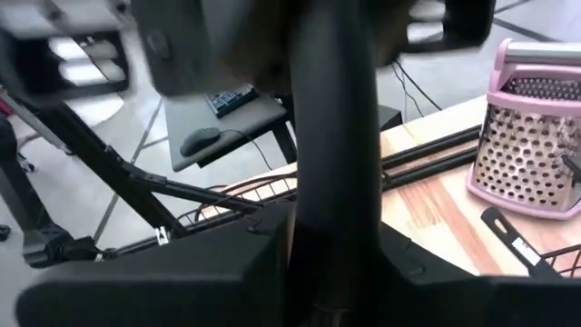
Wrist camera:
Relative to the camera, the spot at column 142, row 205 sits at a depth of 0.545m.
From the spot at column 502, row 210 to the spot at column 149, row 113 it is 4.119m.
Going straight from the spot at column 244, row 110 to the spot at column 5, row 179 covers 0.579m.
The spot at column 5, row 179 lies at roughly 0.545m from the camera.
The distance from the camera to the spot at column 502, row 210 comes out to 0.485m.
